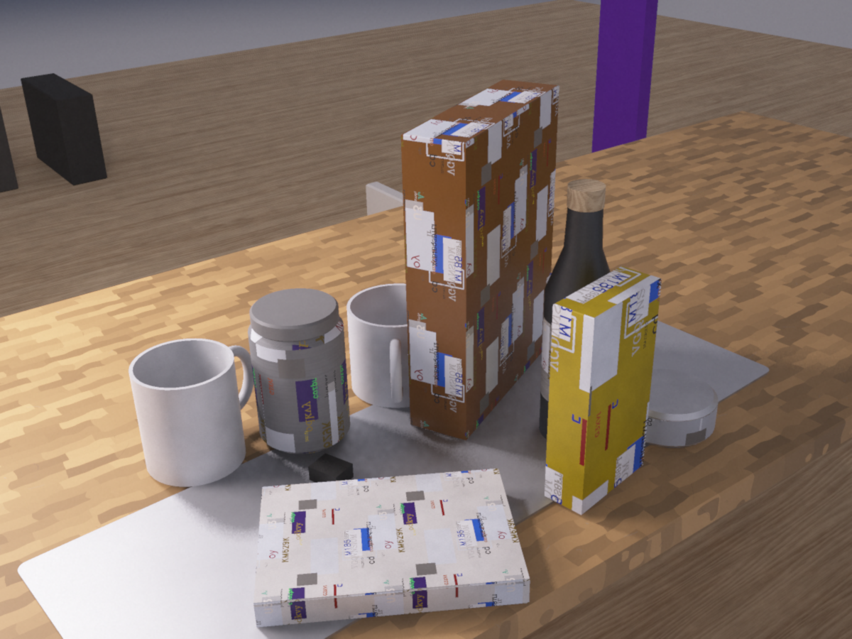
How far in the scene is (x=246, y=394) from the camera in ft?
2.888

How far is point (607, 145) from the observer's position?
2946mm

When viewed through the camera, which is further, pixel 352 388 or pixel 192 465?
pixel 352 388

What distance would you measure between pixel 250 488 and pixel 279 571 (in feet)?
0.441

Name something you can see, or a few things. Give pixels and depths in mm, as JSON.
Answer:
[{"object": "box", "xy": [600, 386], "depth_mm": 725}, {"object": "jar", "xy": [299, 370], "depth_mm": 804}]

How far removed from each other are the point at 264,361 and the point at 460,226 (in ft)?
0.653

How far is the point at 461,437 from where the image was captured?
863 millimetres

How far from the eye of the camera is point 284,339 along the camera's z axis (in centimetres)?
79.4

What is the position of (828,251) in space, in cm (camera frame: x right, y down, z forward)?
(50.5, -8.5, 122.0)

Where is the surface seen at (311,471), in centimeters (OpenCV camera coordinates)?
(-9.6, 12.6, 81.0)

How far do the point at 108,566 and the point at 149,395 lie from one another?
0.441ft

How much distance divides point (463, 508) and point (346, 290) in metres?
0.459

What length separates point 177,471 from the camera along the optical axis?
80.5 centimetres

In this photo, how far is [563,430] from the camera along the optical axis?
74.8 centimetres

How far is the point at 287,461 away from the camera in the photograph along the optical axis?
0.840m

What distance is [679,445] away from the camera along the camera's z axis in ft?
2.758

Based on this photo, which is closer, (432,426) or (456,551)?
(456,551)

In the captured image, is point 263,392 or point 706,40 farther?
point 706,40
